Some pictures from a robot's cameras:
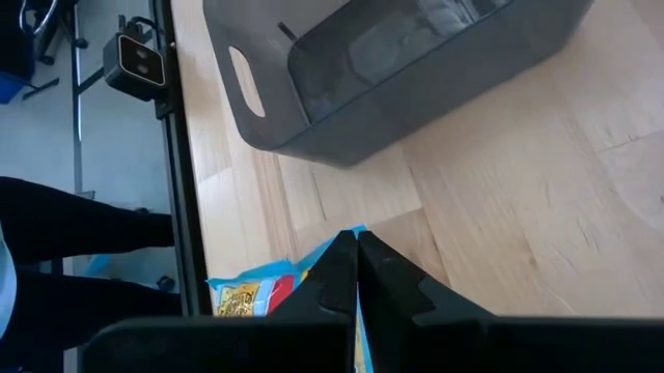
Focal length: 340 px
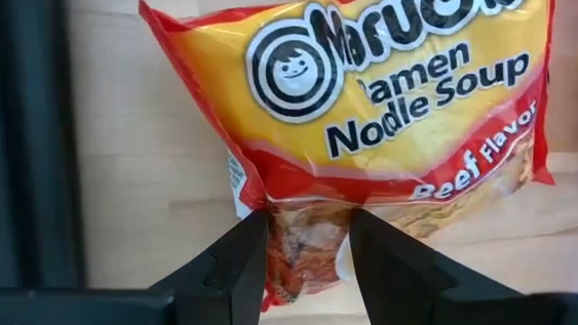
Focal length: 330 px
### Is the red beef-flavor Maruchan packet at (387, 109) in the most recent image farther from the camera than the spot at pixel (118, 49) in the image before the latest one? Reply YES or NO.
NO

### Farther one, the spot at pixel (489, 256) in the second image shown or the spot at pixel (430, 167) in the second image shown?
the spot at pixel (489, 256) in the second image shown

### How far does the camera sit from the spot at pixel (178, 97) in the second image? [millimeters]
116 mm

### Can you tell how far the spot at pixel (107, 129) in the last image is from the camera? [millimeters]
112 mm

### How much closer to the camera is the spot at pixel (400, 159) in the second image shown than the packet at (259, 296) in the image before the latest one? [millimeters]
116 mm

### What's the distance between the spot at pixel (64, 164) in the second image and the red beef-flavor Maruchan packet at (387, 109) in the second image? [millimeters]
105 mm

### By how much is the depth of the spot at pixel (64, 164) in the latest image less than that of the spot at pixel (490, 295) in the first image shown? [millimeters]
76 mm

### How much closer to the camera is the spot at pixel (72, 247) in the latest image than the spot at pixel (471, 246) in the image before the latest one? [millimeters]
79 mm

